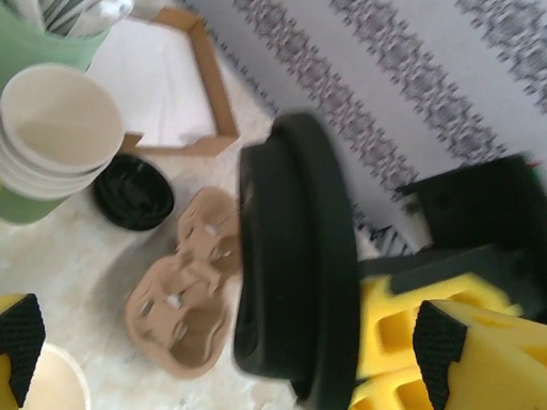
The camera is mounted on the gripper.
[request] From the camera's view, which side of the cup should I push, left or right, to slide it toward the black lid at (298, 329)?
A) right
B) left
[reply] B)
[request] Pulled directly away from the camera, would the cup lead the way ahead of the black lid?
A) no
B) yes
[reply] B)
[request] Does the cup fail to be nearer the camera than the black lid?
A) yes
B) no
[reply] A)
[request] Which direction, right or left from the camera's perspective, does the black lid travel if someone pushes it directly toward the cup?
A) left
B) right
[reply] A)
